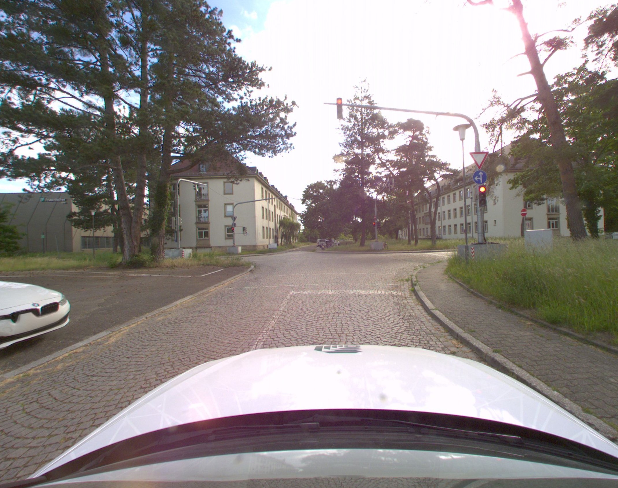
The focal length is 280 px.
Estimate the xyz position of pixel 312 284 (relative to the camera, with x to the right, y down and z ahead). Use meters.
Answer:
(0.16, 1.35, 9.63)

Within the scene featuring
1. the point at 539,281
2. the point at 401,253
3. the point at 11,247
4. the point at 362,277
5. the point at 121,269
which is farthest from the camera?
the point at 11,247

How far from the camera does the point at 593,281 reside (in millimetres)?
4257

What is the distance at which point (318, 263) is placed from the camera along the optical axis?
18.4 meters

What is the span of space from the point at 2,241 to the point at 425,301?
149 feet

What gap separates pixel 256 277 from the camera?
12.3 meters

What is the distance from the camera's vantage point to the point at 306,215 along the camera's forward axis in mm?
56118

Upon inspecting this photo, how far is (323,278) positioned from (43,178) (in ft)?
38.8

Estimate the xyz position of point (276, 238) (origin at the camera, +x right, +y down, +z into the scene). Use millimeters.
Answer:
(-6990, -1258, 63750)

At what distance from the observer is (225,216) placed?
45.5 metres

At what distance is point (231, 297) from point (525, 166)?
46.4 feet

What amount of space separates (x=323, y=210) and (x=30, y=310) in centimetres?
4733

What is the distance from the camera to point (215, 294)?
9062 mm

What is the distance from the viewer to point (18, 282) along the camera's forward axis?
17.6ft

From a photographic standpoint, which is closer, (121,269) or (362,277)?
(362,277)

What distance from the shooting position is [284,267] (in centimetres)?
1654

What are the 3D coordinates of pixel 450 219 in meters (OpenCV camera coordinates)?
(32.95, -5.60, 62.38)

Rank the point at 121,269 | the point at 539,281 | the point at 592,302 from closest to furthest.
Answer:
the point at 592,302
the point at 539,281
the point at 121,269

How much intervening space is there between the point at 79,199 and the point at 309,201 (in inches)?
1393

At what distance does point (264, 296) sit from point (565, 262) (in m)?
6.68

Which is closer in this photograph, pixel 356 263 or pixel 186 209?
pixel 356 263

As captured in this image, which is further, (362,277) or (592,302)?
(362,277)

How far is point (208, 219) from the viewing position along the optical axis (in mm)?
51558
